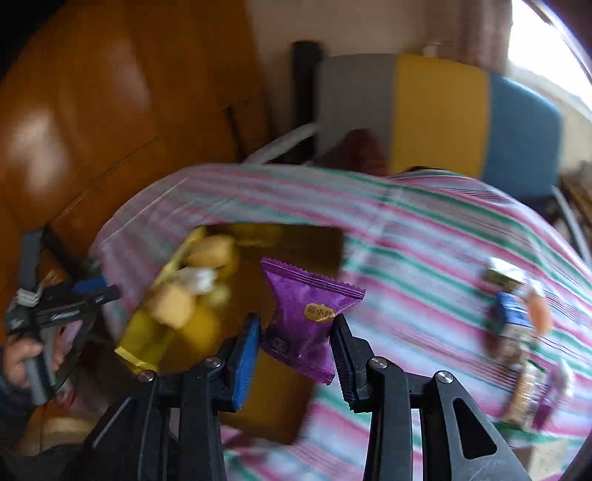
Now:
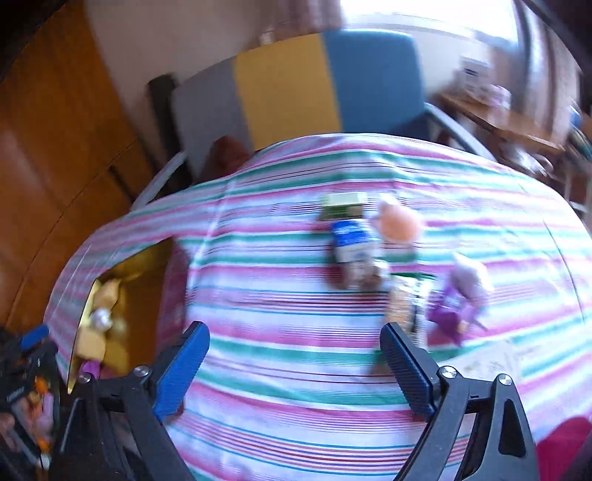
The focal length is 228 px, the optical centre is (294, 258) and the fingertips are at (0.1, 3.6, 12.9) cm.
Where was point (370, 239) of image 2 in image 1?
[528, 324]
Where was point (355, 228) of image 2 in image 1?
[519, 308]
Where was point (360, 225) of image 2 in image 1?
[520, 305]
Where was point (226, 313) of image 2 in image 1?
[390, 344]
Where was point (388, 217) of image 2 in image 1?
[535, 305]
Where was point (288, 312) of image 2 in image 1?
[448, 364]
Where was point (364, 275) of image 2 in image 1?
[513, 353]
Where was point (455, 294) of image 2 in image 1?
[554, 392]
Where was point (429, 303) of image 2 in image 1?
[540, 394]
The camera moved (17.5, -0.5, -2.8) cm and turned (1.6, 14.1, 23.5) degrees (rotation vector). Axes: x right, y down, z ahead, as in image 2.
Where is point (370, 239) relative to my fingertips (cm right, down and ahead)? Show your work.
In image 1: (528, 324)
Lens distortion: too large to triangulate
Depth by eye ≈ 26.3 cm
Right of the camera ≈ 9.2 cm
Down from the camera ≈ -2.4 cm
From the fingertips = (right, down, depth) - fingertips = (9.2, -2.4, 26.3) - (0.1, 3.6, 12.9) = (9.1, -6.0, 13.4) cm
Between the fingers? no
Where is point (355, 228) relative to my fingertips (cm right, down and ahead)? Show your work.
In image 1: (519, 308)
Lens distortion: too large to triangulate
Depth by eye ≈ 28.8 cm
Right of the camera ≈ 8.0 cm
Down from the camera ≈ -4.0 cm
From the fingertips = (right, down, depth) - fingertips = (8.0, -4.0, 28.8) - (0.1, 3.6, 12.9) = (7.9, -7.6, 15.9) cm
Between the fingers? no
